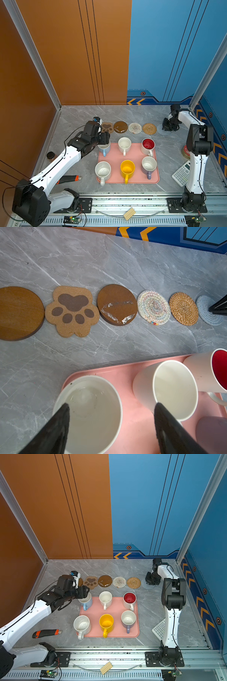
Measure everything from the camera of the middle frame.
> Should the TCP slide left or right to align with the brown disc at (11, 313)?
Left
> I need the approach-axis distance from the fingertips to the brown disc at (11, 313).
Approx. 186 millimeters
